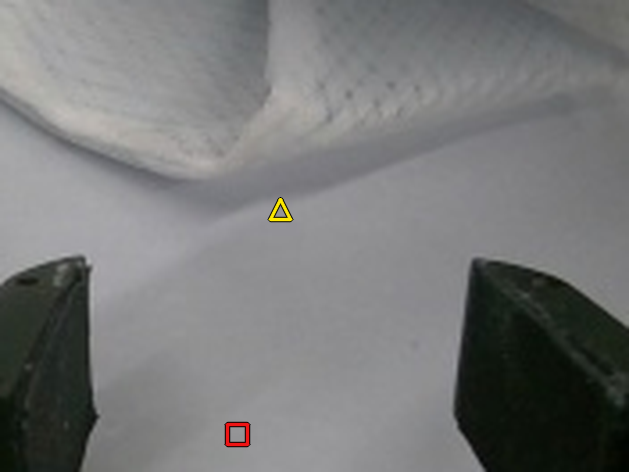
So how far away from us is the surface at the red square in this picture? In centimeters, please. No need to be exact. 14 centimeters
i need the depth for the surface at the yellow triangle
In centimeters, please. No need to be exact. 16 centimeters
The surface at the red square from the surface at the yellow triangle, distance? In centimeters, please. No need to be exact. 5 centimeters
